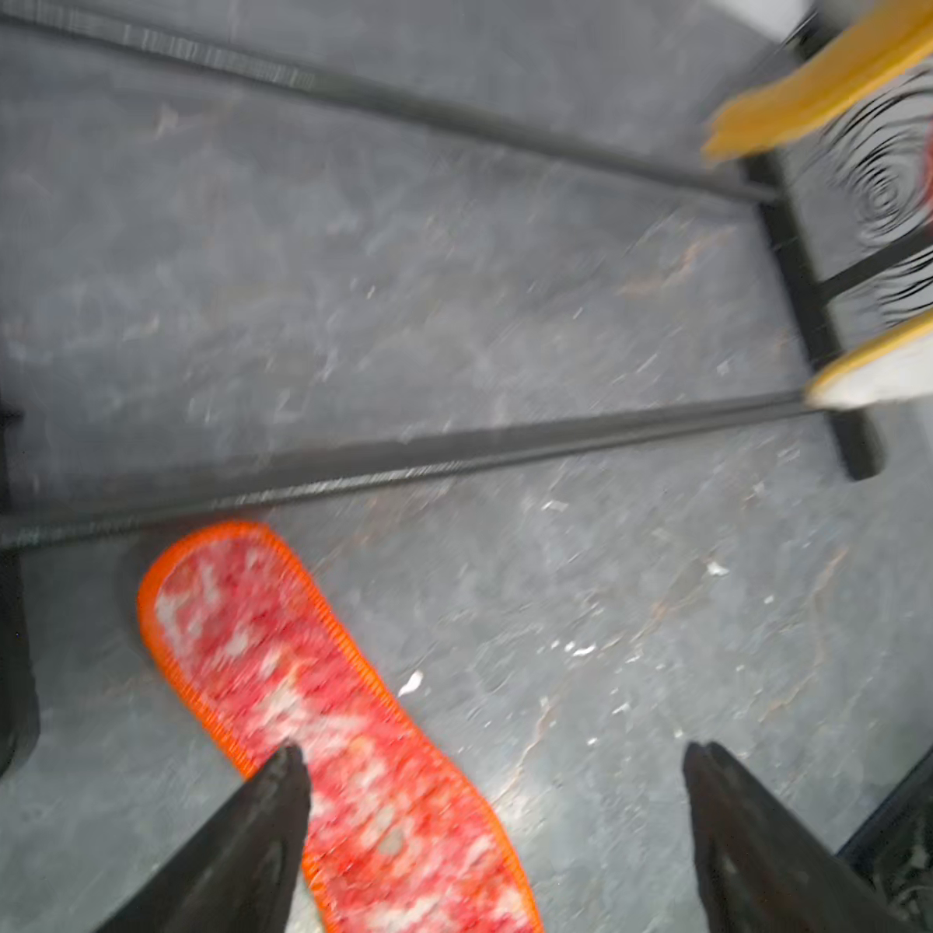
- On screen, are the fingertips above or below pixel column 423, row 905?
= above
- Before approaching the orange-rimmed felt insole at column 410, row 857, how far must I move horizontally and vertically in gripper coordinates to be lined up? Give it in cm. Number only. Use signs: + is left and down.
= (3.3, 12.7)
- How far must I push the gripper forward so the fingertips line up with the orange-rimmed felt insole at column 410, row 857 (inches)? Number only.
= 2.2
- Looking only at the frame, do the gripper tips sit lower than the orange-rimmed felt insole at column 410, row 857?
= no
